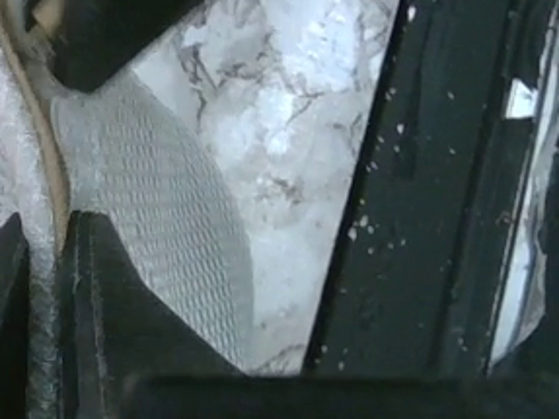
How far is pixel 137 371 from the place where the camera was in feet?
0.262

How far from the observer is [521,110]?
35.5 cm

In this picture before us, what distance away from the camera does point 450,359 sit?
0.334 meters

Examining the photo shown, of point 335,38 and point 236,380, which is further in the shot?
point 335,38

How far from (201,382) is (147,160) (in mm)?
152

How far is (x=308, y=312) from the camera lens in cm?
32.0

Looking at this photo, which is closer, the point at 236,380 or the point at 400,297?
the point at 236,380

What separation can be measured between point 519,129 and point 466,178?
3.0 cm

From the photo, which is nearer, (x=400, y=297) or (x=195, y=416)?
(x=195, y=416)

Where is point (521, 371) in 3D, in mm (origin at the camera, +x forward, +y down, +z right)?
(338, 57, 84)

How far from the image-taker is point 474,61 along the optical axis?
0.353 meters

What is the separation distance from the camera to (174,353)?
0.086 meters

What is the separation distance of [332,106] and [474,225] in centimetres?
6.9

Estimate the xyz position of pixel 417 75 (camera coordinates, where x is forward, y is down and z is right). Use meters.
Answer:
(0.346, -0.053, 0.052)

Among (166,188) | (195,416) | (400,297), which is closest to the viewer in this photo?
(195,416)

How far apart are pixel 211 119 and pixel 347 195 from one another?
58mm

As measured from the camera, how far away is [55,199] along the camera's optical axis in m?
0.130

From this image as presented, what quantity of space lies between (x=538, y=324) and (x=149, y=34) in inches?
9.53

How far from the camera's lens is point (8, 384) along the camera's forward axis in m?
0.073

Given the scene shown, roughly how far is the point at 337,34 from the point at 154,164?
16.7cm

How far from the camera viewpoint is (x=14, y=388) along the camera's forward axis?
76mm

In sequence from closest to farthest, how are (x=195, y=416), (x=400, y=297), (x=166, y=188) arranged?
(x=195, y=416) < (x=166, y=188) < (x=400, y=297)

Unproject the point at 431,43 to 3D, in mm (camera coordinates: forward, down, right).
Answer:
(349, -66, 58)
